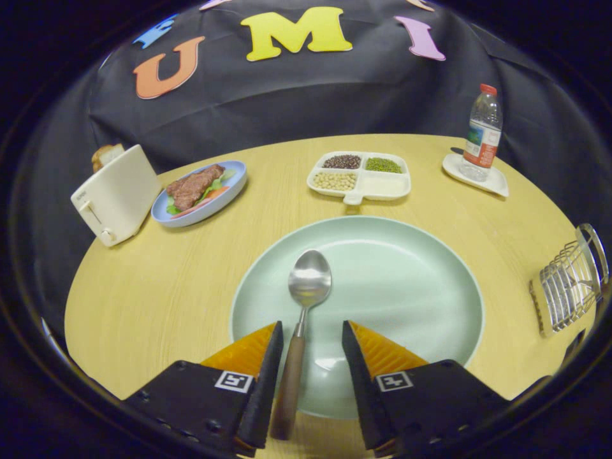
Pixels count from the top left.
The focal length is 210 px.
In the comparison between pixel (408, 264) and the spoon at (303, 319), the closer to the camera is the spoon at (303, 319).
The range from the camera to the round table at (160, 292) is 19 cm.
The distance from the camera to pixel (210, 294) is 19 cm.
